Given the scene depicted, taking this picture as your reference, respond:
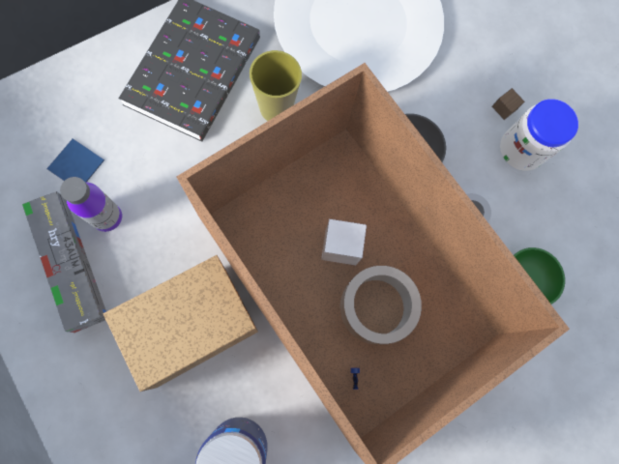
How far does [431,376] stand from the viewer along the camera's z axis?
2.394 feet

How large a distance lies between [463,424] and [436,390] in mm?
83

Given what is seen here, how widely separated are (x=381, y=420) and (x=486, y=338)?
0.182 meters

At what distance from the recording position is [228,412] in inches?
27.86

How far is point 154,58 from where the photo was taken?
79.4cm

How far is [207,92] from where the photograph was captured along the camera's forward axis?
786 millimetres

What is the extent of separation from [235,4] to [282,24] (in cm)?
8.7

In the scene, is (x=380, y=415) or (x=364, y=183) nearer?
(x=380, y=415)

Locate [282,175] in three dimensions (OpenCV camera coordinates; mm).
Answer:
(-38, -82, 783)

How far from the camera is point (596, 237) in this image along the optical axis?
79.1 centimetres

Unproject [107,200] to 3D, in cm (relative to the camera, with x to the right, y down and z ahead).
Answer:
(-25.9, -4.0, 69.6)

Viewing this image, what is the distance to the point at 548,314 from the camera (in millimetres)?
590

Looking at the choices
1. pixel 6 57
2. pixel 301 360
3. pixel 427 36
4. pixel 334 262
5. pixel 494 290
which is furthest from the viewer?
pixel 6 57

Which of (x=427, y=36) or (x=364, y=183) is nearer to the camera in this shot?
(x=364, y=183)

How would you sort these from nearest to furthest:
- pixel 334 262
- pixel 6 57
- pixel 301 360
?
pixel 301 360
pixel 334 262
pixel 6 57

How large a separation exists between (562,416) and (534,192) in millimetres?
315

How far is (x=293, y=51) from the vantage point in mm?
818

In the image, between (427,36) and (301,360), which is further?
(427,36)

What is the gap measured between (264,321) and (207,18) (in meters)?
0.457

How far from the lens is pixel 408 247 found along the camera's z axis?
76.9cm

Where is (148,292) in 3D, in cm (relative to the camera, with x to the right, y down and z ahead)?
(-19.3, 7.2, 64.8)

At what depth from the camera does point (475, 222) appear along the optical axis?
617mm

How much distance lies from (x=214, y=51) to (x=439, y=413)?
0.583 metres
